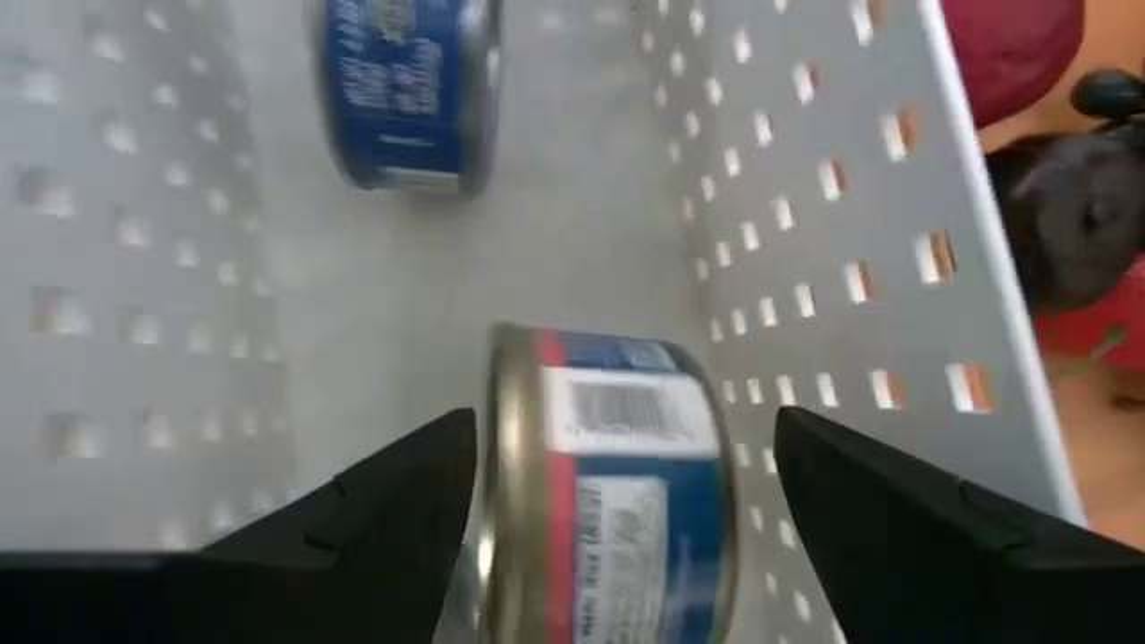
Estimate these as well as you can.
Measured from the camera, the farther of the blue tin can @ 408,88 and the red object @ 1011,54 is the red object.
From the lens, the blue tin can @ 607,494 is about 100mm away.
